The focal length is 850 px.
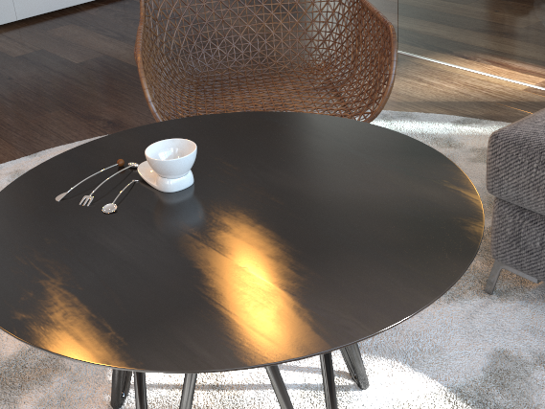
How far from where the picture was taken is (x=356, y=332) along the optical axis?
3.57 feet

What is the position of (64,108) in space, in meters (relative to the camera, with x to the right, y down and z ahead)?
(-0.80, -0.37, 3.21)

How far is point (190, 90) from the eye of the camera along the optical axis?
2.70 m

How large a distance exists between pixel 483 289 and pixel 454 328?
174mm

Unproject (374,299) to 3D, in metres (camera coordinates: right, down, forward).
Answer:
(0.14, 0.13, 1.15)

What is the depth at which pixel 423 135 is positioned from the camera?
2.73m

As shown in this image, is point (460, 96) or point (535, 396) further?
point (460, 96)

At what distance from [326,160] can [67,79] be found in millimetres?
2227

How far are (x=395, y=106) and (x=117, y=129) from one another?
980 millimetres

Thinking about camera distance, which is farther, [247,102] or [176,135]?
[247,102]

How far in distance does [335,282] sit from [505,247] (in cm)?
79

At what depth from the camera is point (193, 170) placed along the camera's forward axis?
60.9 inches

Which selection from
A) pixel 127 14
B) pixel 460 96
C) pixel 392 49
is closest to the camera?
pixel 392 49

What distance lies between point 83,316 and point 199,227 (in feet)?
0.90

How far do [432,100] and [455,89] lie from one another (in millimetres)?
128

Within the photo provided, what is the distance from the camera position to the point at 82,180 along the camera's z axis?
151cm

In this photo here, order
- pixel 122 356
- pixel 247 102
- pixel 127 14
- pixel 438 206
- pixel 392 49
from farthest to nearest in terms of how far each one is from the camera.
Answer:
pixel 127 14
pixel 247 102
pixel 392 49
pixel 438 206
pixel 122 356

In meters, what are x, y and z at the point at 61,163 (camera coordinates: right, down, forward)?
(-0.41, -0.08, 1.61)

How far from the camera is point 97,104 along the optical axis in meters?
3.22

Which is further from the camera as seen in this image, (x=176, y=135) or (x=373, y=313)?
(x=176, y=135)

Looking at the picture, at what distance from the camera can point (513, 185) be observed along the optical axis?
1773 millimetres

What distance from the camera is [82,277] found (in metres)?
1.24

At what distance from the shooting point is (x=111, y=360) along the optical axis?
106cm
